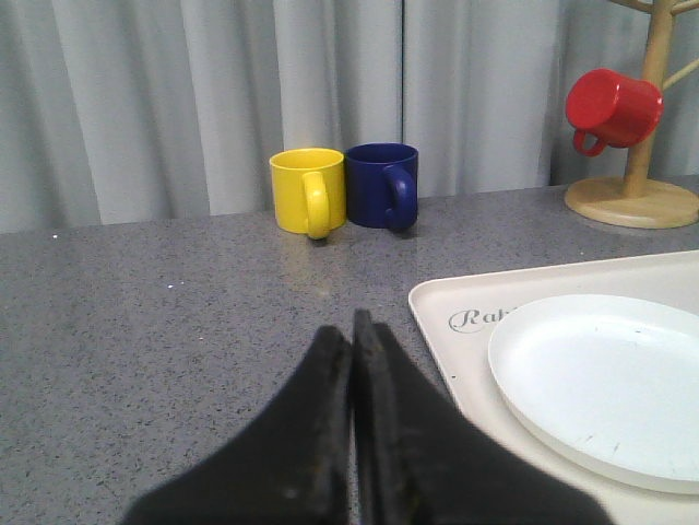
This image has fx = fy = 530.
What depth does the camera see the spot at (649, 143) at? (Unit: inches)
about 24.4 inches
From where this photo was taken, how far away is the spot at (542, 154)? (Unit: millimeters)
about 715 millimeters
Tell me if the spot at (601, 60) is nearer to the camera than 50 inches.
yep
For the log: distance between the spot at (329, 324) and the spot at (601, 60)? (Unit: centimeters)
about 51.1 centimeters
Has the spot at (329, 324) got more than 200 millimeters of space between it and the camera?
yep
